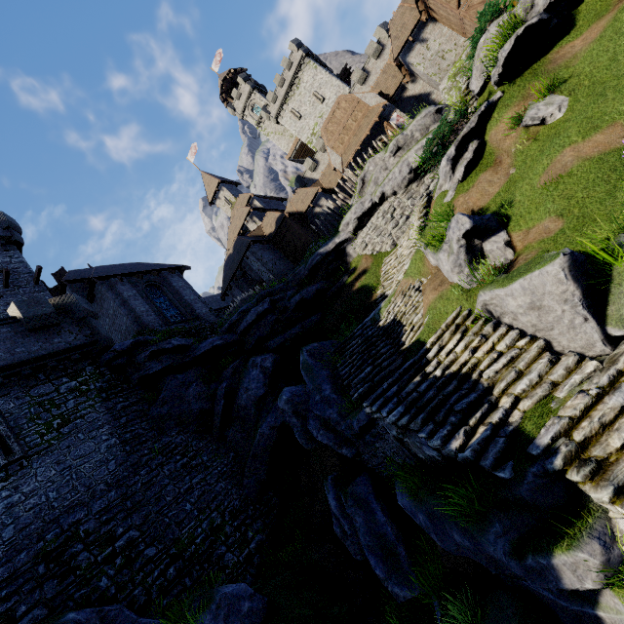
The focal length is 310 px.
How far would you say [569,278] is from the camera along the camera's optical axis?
557 centimetres

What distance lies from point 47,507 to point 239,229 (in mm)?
29494

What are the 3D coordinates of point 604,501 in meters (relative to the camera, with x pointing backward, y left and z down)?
(-4.12, -3.87, 2.51)

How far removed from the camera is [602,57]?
27.6ft

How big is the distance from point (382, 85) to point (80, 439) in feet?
114

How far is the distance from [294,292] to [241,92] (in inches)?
2169

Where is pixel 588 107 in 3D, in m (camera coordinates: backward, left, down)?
(-8.06, -7.14, -5.28)

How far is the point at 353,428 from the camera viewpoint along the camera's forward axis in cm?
969

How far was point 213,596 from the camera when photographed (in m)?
9.42

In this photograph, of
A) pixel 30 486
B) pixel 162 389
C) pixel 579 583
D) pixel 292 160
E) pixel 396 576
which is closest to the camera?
pixel 579 583

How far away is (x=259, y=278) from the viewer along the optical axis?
95.0 ft

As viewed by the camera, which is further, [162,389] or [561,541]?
[162,389]

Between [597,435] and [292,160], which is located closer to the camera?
[597,435]

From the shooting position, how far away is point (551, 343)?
6.53 m

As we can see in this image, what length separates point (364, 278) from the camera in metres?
19.5

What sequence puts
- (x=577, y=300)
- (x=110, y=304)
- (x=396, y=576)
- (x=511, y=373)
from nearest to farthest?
(x=577, y=300), (x=511, y=373), (x=396, y=576), (x=110, y=304)

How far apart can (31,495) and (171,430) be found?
5.38 metres

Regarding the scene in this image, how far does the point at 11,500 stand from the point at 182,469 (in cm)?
595

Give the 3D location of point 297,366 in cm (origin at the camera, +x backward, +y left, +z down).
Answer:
(-1764, 80, 306)

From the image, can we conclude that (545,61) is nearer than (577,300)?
No

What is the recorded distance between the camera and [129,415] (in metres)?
15.5

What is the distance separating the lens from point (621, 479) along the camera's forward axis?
412cm

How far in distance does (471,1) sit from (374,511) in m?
28.0
